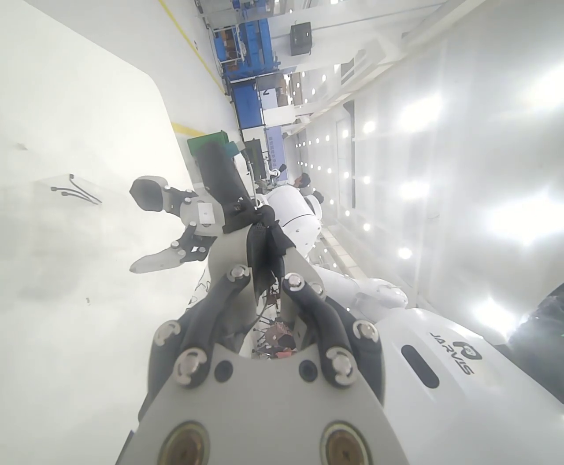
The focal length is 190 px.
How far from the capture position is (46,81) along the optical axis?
0.281 meters

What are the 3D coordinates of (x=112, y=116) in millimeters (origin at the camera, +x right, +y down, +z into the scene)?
(-319, -231, 395)

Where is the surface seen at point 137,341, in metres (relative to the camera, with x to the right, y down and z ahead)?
(-0.239, 0.197, 0.352)

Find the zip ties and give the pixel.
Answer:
(75,193)

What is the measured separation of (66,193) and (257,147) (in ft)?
11.250

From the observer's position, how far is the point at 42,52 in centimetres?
28.1

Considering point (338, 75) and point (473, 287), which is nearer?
point (473, 287)

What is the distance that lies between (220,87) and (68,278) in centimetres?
619.2

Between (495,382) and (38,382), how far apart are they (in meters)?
0.575

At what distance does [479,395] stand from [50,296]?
0.571 metres

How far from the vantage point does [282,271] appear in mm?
105

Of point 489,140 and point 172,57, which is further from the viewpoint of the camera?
point 489,140

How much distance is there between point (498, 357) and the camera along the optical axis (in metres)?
0.312

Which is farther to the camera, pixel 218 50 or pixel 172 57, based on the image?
pixel 218 50

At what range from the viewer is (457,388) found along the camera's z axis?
0.915 feet

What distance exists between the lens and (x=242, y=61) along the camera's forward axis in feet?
17.474

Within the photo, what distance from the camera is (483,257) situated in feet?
12.141

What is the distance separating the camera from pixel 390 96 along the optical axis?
4834mm
